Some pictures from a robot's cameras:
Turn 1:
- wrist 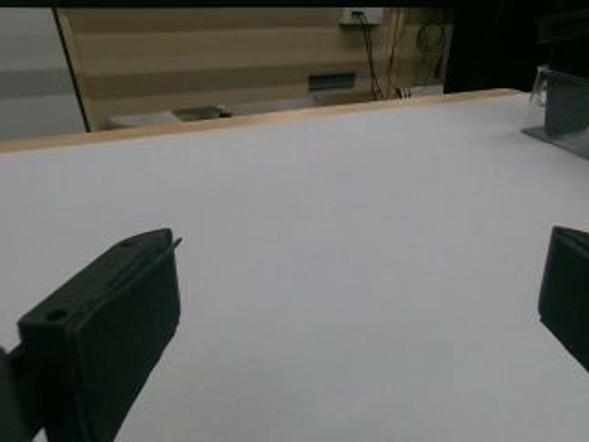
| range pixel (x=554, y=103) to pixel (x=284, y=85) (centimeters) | 124.8 |
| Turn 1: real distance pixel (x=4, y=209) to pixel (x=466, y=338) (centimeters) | 32.0 |
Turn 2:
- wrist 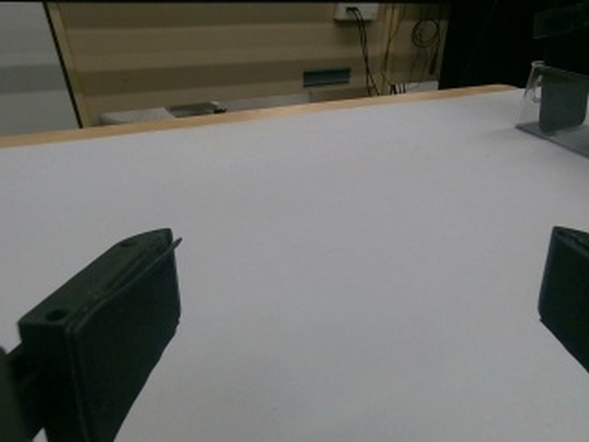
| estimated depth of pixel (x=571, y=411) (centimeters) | 16.1 |
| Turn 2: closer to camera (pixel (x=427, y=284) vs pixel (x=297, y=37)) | pixel (x=427, y=284) |
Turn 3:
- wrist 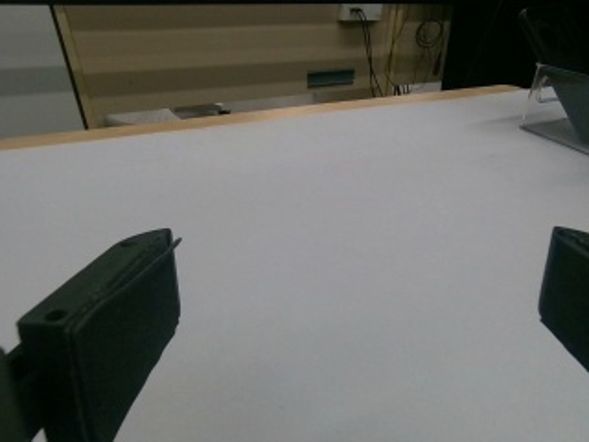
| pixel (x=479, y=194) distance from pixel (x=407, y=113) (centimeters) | 21.1 |
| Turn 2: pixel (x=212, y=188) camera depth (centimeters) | 32.2 |
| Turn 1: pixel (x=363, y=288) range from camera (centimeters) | 22.9 |
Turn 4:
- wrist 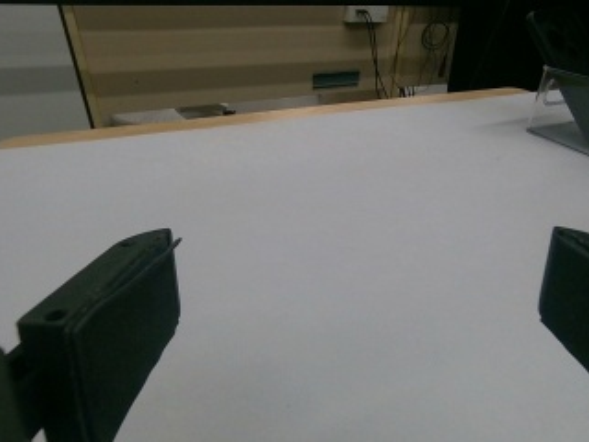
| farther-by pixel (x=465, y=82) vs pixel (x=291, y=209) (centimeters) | 120.5 |
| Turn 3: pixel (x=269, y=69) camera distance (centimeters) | 149.6 |
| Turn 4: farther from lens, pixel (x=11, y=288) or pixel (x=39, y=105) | pixel (x=39, y=105) |
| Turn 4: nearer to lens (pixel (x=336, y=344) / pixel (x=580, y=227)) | pixel (x=336, y=344) |
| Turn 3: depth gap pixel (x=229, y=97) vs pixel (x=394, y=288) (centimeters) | 126.7 |
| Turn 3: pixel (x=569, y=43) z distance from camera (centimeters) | 43.7 |
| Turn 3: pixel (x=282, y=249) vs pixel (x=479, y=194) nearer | pixel (x=282, y=249) |
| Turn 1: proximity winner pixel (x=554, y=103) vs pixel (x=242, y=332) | pixel (x=242, y=332) |
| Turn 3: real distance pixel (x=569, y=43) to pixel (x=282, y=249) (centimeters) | 43.1 |
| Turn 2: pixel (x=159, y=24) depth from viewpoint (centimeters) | 128.2 |
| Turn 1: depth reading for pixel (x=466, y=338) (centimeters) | 19.7 |
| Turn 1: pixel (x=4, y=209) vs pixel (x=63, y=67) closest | pixel (x=4, y=209) |
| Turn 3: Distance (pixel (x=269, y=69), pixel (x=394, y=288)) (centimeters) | 141.5 |
